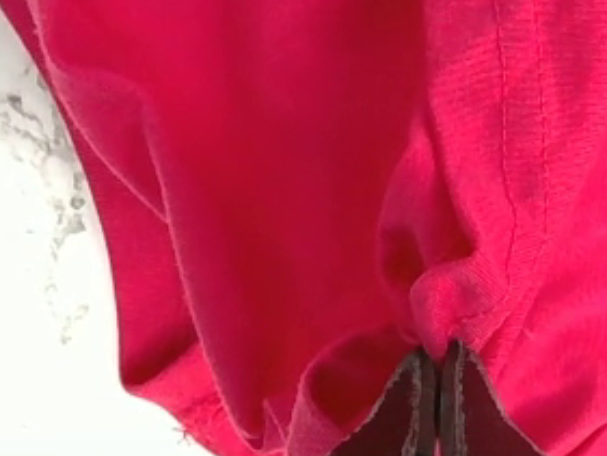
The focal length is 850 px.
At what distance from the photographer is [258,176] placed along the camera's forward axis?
0.211 m

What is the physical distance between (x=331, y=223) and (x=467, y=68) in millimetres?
58

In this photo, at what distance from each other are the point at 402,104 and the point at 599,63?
0.172 feet

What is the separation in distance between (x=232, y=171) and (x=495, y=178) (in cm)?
7.3

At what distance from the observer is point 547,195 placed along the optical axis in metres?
0.159

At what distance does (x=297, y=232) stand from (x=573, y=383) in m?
0.097

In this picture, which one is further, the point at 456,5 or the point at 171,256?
the point at 171,256

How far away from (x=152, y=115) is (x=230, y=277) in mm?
41

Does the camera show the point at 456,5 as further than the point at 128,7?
No

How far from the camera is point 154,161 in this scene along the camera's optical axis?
0.668 ft

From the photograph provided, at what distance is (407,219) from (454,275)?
23mm

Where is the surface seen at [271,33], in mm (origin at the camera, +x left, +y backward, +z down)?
(7, -209, -46)

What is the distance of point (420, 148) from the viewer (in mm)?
166

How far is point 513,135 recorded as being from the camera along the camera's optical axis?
0.539 feet

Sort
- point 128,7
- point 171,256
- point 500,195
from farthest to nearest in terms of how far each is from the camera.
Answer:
point 171,256 > point 128,7 > point 500,195

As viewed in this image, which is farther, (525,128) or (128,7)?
(128,7)

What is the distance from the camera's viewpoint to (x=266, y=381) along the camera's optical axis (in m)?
0.209

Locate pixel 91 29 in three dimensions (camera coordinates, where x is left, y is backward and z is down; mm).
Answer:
(47, -204, -45)

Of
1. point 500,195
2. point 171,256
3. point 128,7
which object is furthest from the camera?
point 171,256

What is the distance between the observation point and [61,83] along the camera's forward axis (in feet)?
0.658

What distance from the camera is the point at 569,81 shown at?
166 mm

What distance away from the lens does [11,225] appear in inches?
9.20

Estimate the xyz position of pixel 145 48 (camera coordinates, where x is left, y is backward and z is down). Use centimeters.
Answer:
(3.6, -20.8, -4.2)
